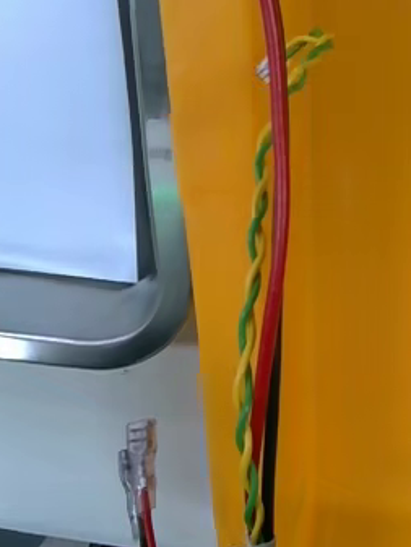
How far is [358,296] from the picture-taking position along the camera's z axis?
0.673 feet

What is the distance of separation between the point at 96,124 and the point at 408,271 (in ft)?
0.352

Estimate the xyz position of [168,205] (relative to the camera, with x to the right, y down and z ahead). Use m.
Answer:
(-0.010, -0.019, 0.179)

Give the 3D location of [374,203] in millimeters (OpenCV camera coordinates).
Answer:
(51, -21, 190)

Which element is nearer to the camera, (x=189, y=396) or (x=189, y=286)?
(x=189, y=286)

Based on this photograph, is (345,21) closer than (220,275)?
No

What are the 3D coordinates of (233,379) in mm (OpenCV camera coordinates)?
(7, 25, 151)

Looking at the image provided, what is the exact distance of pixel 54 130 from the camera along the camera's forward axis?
206 mm

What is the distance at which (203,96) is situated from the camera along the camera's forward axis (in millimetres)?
123

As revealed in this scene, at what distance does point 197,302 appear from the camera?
0.474 feet

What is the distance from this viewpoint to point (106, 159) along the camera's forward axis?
20.6 cm

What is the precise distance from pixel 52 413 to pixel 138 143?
4.99 inches

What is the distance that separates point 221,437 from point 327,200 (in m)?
0.079

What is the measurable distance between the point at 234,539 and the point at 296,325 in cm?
6.7

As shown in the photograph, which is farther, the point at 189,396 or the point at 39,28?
the point at 189,396

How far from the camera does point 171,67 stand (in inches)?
4.82

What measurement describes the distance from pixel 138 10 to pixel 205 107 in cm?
6.0

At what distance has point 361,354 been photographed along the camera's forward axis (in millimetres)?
214

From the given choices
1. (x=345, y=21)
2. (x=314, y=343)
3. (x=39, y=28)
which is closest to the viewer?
(x=345, y=21)

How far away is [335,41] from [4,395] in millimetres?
192

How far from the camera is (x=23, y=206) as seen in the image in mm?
222

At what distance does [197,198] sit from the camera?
0.437ft

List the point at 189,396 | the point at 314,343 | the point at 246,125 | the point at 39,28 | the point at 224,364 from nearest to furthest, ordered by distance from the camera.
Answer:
the point at 246,125, the point at 224,364, the point at 39,28, the point at 314,343, the point at 189,396
